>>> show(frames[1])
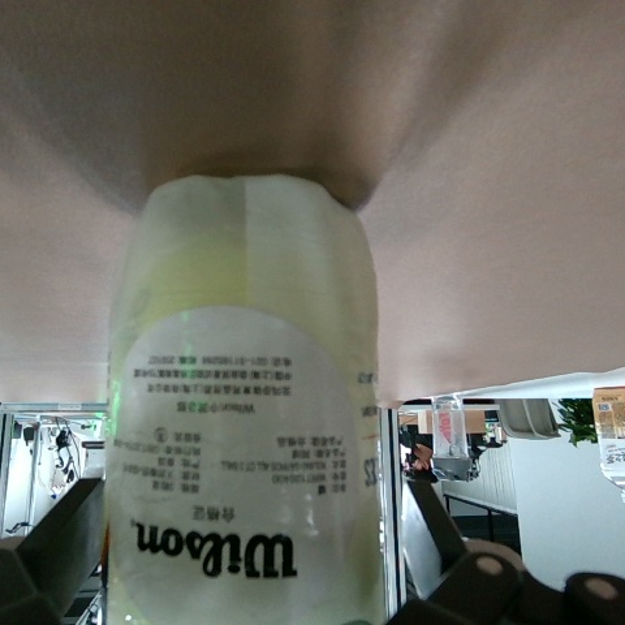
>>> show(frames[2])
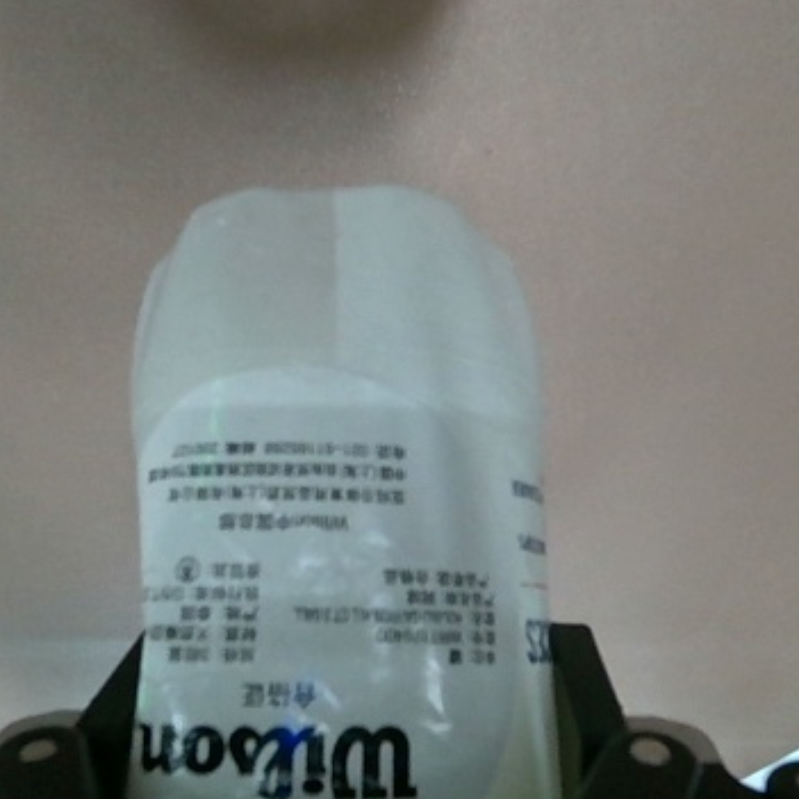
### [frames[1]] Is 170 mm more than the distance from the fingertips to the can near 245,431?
yep

